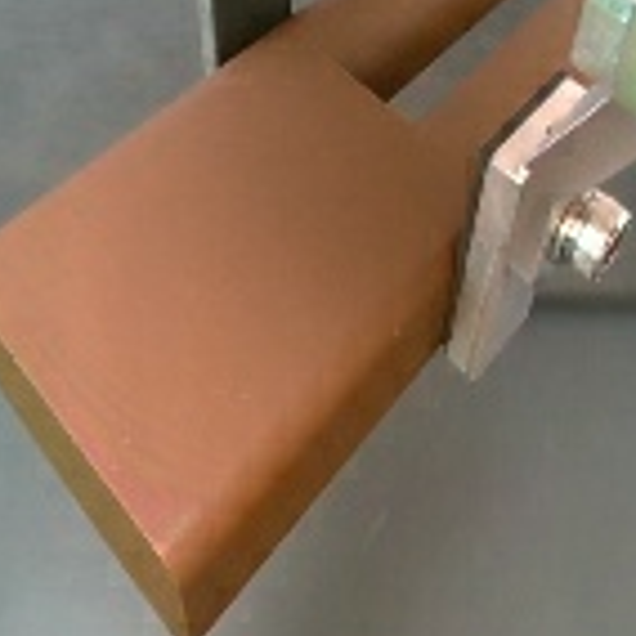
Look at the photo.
How much farther from the camera is the surface at 55,562 than the surface at 539,167 (inches)? Use a full sentence.
The range offset of the surface at 55,562 beyond the surface at 539,167 is 7.5 inches.

How far does the camera sit from the surface at 69,624 (inches)? Use a full sentence.
The image puts the surface at 69,624 at a depth of 11.1 inches.

Find the distance between the surface at 436,279 and the camera. [inches] Use a full sentence.
The distance between the camera and the surface at 436,279 comes out to 4.8 inches.

